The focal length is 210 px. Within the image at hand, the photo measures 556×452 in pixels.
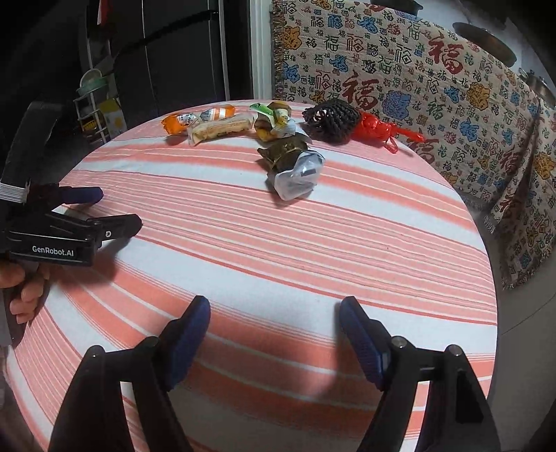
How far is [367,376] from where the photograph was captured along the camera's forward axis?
7.0 cm

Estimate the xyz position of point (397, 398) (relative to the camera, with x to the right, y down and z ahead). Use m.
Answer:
(0.038, 0.048, 0.043)

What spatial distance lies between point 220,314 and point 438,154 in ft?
2.542

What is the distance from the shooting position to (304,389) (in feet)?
0.295

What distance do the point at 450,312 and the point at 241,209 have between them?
185mm

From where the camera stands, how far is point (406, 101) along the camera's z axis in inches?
17.75

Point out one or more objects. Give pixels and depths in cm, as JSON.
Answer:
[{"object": "shiny red knotted ornament", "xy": [376, 128], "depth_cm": 24.1}]

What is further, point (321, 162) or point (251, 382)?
point (321, 162)

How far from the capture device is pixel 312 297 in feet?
0.410

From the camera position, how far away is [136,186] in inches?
7.96

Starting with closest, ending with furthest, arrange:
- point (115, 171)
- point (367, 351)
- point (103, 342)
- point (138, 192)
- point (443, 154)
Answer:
point (367, 351) → point (103, 342) → point (138, 192) → point (115, 171) → point (443, 154)

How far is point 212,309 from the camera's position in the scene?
120 millimetres

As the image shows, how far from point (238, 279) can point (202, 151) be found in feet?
0.616

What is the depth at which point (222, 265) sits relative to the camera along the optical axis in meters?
0.139

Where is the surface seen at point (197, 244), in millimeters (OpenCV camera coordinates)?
(-56, 3, 150)

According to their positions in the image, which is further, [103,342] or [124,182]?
[124,182]

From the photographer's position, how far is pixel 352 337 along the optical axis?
0.304 feet

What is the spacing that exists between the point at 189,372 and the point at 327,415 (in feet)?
0.250
